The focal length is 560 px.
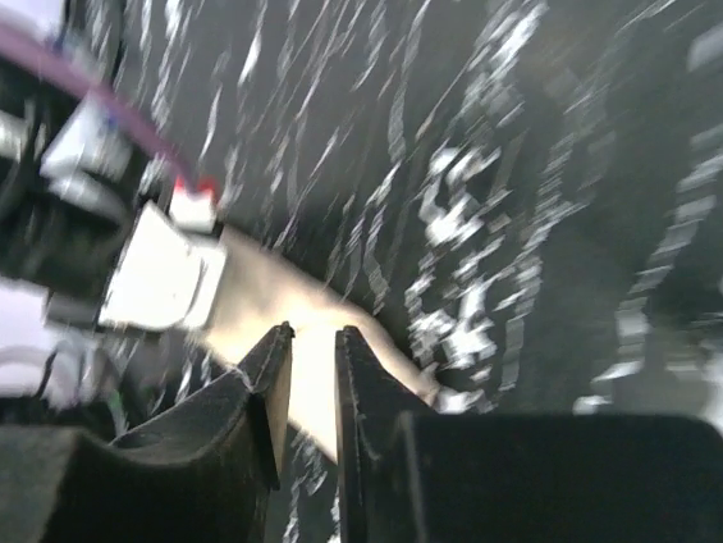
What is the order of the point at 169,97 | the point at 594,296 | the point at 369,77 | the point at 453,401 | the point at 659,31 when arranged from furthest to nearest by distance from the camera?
1. the point at 169,97
2. the point at 369,77
3. the point at 453,401
4. the point at 594,296
5. the point at 659,31

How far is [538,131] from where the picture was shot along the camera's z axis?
0.216 meters

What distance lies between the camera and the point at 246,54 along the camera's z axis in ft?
1.181

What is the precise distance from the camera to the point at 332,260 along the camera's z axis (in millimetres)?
314

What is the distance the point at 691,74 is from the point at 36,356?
2.872 ft

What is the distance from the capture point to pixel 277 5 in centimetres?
33.1

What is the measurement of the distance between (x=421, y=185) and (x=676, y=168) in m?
0.108

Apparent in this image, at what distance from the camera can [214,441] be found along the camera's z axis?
70 mm

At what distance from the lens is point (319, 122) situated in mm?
311

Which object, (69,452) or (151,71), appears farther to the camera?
(151,71)

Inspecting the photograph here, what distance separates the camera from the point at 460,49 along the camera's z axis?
0.785 ft

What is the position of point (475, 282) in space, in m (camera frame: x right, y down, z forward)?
(0.049, 0.005, 0.244)

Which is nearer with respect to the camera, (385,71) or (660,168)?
(660,168)

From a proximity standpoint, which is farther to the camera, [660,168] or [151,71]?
[151,71]

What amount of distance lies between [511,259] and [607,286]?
0.040 m

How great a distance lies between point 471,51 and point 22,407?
0.491m

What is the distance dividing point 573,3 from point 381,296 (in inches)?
6.06

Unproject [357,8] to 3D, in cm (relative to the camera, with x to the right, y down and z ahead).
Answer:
(-0.2, -13.4, 28.2)

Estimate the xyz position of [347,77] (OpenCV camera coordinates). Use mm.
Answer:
(-8, -102, 292)

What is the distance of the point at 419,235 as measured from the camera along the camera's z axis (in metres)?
0.266

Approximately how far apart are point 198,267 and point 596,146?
0.171m

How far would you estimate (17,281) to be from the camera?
10.87 inches

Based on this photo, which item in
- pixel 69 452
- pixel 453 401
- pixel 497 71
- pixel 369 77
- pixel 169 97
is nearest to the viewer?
pixel 69 452
